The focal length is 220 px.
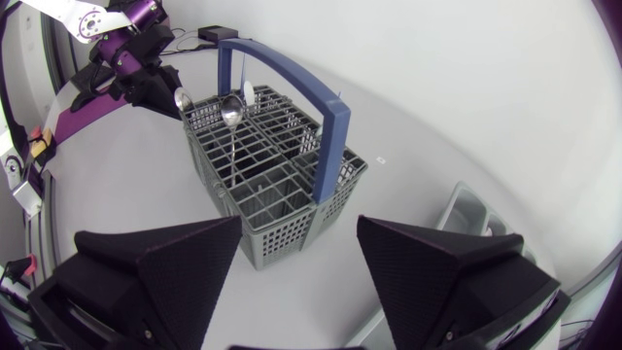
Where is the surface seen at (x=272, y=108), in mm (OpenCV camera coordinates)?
(-40, -76, 293)

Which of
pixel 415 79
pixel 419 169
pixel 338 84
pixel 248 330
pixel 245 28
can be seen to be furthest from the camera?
pixel 245 28

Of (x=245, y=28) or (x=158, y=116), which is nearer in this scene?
(x=158, y=116)

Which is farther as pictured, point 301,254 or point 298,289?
point 301,254

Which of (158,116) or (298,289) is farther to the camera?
(158,116)

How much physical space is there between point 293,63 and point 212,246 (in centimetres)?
14.5

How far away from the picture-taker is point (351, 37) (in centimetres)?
61.6

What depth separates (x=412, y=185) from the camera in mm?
400

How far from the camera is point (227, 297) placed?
0.722 ft

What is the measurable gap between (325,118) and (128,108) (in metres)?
0.593

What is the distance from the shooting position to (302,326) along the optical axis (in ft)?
0.683

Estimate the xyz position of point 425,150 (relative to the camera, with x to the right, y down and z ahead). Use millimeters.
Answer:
(308, -34, 494)

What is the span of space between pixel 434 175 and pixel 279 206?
15.63 inches

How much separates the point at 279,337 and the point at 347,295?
0.101 meters

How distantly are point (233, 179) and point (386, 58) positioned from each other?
594 millimetres

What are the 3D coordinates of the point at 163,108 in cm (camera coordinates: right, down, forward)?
(-18.4, -7.4, 24.6)

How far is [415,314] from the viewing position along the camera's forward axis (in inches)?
2.17

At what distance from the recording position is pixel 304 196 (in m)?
0.196

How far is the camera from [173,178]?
32.9 centimetres

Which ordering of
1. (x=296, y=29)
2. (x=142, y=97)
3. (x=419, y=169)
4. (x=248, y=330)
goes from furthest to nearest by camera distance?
(x=296, y=29)
(x=419, y=169)
(x=142, y=97)
(x=248, y=330)

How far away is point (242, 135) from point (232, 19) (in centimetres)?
105.7

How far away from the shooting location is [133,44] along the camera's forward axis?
209 millimetres

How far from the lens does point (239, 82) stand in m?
0.598
